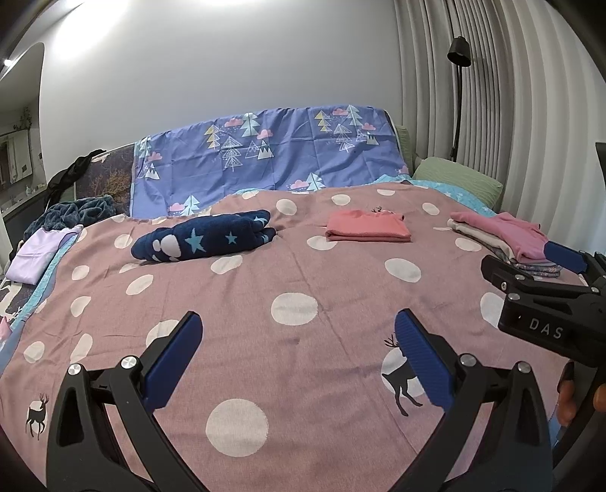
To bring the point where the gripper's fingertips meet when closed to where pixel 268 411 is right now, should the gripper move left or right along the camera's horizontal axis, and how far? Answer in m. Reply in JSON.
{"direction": "left", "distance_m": 0.033}

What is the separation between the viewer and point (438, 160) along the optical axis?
3.622 ft

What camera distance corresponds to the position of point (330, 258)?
0.426 meters

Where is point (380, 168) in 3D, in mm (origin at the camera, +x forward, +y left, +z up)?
(1137, -421, 405)

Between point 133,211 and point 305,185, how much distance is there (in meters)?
0.826

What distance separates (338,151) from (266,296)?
1.003 m

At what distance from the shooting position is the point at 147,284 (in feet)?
1.278

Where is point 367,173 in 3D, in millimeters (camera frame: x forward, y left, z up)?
(1124, -342, 367)

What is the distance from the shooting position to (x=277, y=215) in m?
0.711

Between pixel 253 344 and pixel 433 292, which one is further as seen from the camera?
pixel 433 292

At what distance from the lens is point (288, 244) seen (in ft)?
1.614

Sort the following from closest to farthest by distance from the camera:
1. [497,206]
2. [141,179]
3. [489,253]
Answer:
1. [489,253]
2. [497,206]
3. [141,179]

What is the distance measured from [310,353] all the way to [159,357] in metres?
0.220

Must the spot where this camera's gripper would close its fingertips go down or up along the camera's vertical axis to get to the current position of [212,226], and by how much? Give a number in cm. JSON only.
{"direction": "up", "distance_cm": 7.7}

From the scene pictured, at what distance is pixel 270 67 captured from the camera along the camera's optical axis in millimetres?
1067

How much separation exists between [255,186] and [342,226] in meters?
0.673

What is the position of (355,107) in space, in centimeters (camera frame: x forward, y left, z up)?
(116.3, -32.3, 80.4)

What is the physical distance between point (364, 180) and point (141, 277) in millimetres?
1040

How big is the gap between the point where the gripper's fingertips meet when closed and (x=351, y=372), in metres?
0.161

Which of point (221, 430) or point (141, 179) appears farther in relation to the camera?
point (141, 179)

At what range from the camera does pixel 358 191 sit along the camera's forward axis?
0.848 m

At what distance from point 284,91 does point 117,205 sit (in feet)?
3.661

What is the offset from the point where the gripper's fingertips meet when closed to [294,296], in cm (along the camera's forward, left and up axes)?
(22.1, 0.8, -4.3)

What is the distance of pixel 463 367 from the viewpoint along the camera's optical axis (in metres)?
0.058

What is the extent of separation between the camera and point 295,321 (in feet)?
1.012

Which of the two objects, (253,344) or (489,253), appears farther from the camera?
(489,253)

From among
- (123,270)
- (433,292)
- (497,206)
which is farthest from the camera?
(497,206)
